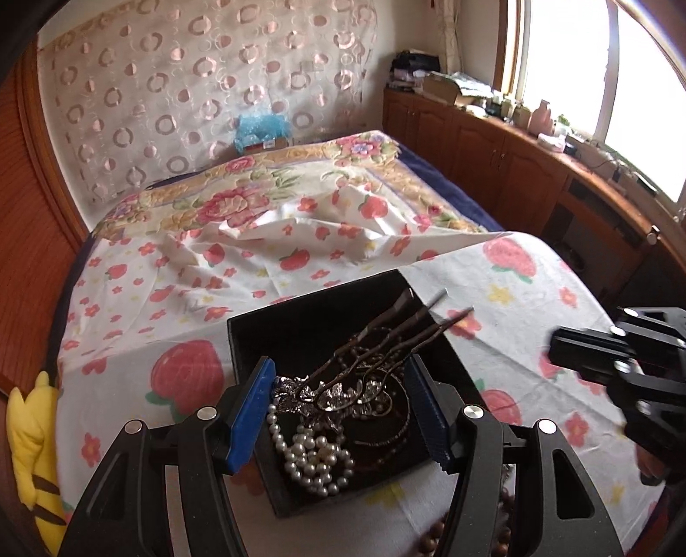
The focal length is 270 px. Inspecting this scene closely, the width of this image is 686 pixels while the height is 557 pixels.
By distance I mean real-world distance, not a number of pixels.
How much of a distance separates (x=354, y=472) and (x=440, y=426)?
111mm

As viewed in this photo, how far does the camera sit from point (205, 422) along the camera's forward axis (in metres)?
0.066

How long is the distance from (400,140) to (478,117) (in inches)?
30.63

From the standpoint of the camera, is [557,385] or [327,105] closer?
[557,385]

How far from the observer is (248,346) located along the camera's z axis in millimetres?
171

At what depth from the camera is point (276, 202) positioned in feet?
2.846

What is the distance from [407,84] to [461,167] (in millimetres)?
809

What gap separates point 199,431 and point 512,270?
334 mm

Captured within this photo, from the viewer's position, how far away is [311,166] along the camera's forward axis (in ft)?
3.451

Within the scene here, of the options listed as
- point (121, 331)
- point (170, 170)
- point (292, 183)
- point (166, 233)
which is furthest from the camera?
point (170, 170)

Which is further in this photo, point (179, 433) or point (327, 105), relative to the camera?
point (327, 105)

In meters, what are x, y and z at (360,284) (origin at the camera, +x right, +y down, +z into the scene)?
(0.012, 0.004, 0.186)

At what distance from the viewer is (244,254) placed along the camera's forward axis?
2.226 ft

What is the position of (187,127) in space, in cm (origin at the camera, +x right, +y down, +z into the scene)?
(-101.6, -101.9, 134.1)

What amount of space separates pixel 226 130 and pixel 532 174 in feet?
6.084

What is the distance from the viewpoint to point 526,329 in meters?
0.221

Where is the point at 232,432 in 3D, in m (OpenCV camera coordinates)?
(-0.033, 0.046, 0.065)

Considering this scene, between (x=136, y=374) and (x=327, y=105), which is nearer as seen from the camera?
(x=136, y=374)

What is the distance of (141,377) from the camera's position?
0.600 feet

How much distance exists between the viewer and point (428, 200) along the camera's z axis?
0.884m

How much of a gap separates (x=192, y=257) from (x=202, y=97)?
1373 mm

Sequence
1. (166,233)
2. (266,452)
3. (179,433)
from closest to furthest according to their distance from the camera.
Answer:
(179,433) < (266,452) < (166,233)

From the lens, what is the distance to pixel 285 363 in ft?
0.617
